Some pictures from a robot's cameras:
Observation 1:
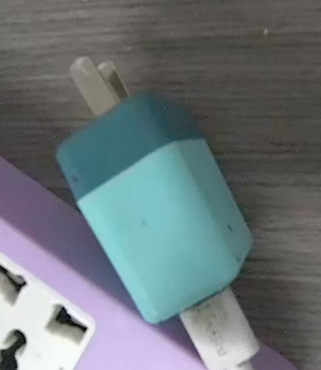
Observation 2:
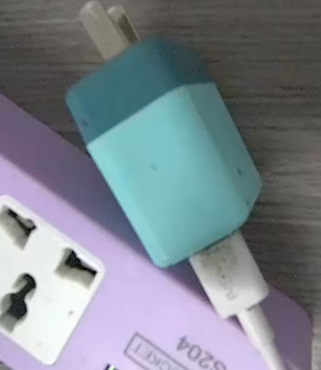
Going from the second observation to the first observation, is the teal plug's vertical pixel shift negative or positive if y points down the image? positive
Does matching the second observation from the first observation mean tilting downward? yes
